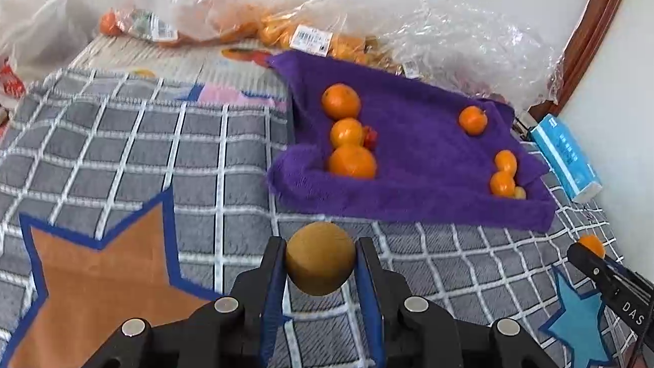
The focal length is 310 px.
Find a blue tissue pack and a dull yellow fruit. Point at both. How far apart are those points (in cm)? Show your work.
Blue tissue pack: at (552, 137), depth ≈ 43.0 cm
Dull yellow fruit: at (320, 254), depth ≈ 10.7 cm
Difference in the image plane ≈ 41.6 cm
Depth difference = 43.0 - 10.7 = 32.3 cm
Distance = sqrt(difference in the image plane^2 + depth difference^2) = sqrt(41.6^2 + 32.3^2) = 52.7 cm
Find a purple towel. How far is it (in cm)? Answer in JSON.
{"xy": [435, 170], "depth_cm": 32.0}
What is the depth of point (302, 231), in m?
0.11
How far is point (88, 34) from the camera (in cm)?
42.6
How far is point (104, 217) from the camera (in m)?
0.18
